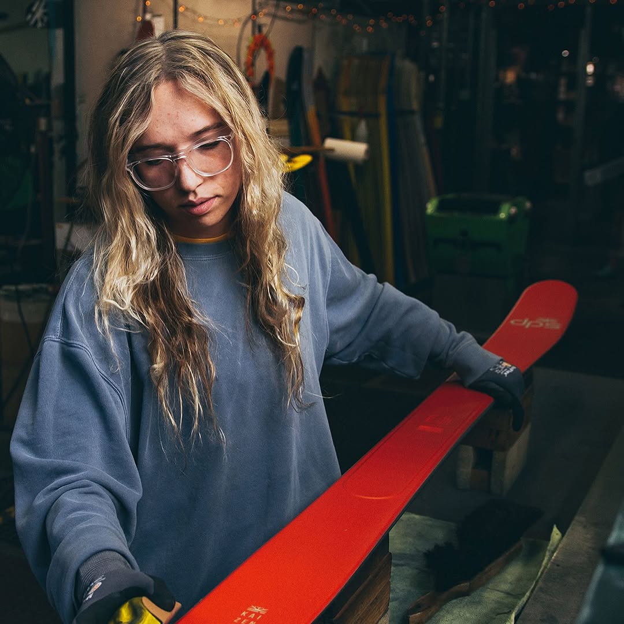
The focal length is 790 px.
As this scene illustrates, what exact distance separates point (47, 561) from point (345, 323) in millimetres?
902

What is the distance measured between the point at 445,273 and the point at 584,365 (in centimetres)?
120

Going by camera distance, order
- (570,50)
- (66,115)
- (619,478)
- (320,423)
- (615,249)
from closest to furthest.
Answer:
(320,423) → (619,478) → (66,115) → (615,249) → (570,50)

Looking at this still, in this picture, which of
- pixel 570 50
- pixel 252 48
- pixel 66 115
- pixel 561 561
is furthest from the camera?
pixel 570 50

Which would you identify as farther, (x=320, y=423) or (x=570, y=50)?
(x=570, y=50)

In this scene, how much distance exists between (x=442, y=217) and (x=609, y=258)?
10.3 ft

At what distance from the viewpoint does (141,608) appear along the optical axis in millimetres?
993

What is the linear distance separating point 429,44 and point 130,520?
6924mm

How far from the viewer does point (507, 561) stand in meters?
2.40

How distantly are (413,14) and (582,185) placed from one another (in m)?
2.84

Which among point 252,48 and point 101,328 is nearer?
point 101,328

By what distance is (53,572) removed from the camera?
3.54 feet

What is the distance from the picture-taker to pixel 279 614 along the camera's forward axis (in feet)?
3.96

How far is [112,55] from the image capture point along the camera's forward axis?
4.29 metres

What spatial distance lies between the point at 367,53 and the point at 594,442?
4.31m

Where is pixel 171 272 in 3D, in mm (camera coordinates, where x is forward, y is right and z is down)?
(1375, -244, -69)

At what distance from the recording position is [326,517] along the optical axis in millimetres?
1540

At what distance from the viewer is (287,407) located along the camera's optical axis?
153cm

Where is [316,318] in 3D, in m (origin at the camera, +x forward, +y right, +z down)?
(1.72, 0.01, 0.01)

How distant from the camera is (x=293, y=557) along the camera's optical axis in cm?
138

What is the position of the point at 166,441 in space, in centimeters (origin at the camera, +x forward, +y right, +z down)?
(141, -26, 23)

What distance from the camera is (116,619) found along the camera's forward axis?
3.22 ft

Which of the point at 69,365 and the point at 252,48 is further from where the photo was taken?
the point at 252,48
